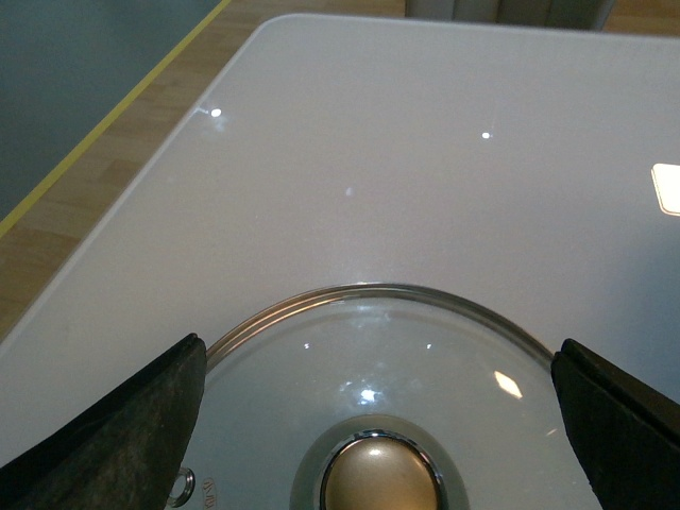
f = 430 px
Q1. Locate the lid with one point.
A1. column 372, row 351

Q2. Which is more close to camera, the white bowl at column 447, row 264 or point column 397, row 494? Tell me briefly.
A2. I can't answer that: there isn't a white bowl in the photo.

